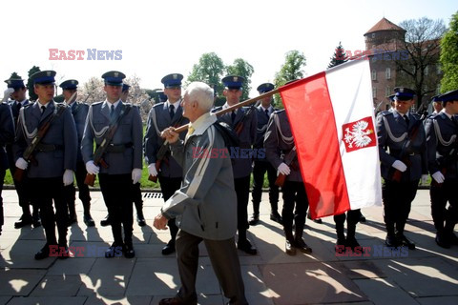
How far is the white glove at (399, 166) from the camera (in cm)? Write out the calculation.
Edges: (393, 162), (406, 170)
Real size ~ 20.8 cm
Size in pixels = sqrt((406 - 393)**2 + (170 - 162)**2) = 15 px
Focal length ~ 340 px
Distance = focal length * real size / size in pixels = 340 * 20.8 / 15 = 471.5 cm
